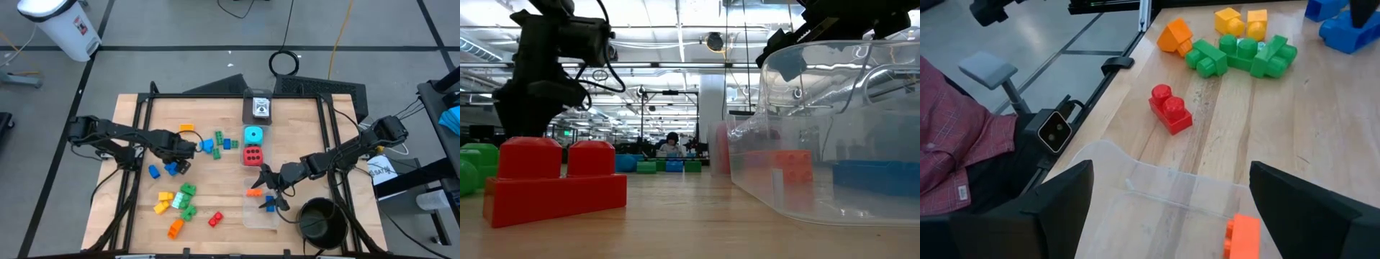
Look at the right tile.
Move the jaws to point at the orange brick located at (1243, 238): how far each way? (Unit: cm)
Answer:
5.6 cm right, 7.5 cm down
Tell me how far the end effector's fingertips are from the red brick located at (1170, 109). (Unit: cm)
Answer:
17.9 cm
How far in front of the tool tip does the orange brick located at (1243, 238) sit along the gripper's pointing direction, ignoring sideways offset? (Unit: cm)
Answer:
3.2 cm
